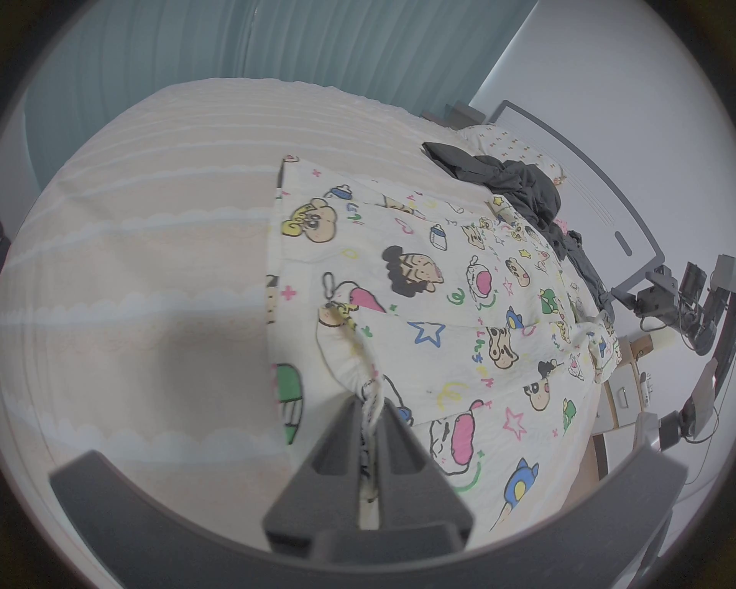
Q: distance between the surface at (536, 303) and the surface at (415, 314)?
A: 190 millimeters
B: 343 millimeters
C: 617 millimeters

A: 190 millimeters

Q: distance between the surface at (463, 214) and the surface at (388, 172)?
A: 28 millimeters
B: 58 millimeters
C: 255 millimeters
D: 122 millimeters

D: 122 millimeters

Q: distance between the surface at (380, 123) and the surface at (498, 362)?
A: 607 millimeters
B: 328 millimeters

A: 607 millimeters

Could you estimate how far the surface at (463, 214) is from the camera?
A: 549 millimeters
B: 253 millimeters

B: 253 millimeters

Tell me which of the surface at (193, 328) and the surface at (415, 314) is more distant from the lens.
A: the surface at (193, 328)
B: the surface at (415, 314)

B: the surface at (415, 314)

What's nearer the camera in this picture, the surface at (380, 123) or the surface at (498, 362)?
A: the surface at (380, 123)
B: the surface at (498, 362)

B: the surface at (498, 362)

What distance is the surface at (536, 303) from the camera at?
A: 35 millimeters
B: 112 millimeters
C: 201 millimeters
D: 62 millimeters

C: 201 millimeters

